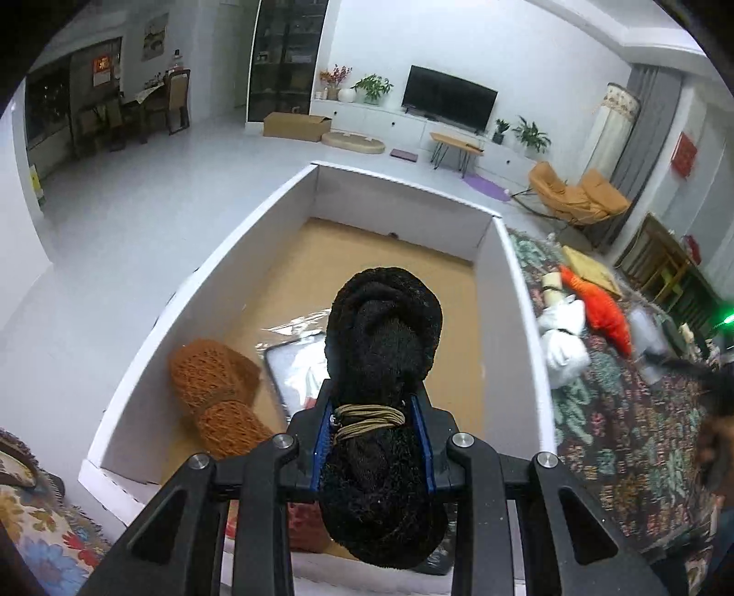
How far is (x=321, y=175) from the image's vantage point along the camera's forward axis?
0.394 meters

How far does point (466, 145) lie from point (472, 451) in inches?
109.48

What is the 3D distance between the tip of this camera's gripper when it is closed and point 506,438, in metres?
0.159

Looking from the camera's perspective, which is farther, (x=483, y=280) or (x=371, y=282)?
(x=483, y=280)

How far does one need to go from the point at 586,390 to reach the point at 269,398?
0.439 m

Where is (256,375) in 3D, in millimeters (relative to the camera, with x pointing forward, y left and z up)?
(243, 106, -56)

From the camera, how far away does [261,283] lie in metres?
0.335

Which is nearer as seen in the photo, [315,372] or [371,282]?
[371,282]

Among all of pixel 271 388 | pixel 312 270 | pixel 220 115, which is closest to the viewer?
pixel 271 388

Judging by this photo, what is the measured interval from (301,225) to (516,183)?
9.378 ft

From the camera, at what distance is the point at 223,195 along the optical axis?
1.540 m

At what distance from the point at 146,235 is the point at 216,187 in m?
0.630

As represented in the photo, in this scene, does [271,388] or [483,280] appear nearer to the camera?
[271,388]

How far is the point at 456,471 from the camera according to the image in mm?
70

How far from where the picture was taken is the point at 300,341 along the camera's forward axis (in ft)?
0.924

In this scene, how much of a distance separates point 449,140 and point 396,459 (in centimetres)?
276.2

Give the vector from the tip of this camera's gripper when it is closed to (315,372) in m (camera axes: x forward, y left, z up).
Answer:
(0.133, 0.052, -0.020)

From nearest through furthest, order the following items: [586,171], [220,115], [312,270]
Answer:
[312,270], [586,171], [220,115]

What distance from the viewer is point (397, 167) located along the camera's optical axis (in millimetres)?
2177

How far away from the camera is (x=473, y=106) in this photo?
2078 millimetres

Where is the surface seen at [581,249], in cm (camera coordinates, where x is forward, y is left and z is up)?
(197.9, -189.3, 58.9)

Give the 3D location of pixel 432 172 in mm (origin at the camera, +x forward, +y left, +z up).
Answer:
(2262, -555, 1280)

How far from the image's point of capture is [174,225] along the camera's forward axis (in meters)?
1.282

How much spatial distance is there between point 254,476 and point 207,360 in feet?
0.522

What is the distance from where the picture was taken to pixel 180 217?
1329 mm

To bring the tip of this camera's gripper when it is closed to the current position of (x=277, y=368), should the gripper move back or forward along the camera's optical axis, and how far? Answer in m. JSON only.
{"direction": "forward", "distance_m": 0.128}

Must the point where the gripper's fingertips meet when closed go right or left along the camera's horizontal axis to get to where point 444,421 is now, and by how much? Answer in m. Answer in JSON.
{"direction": "right", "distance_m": 0.026}
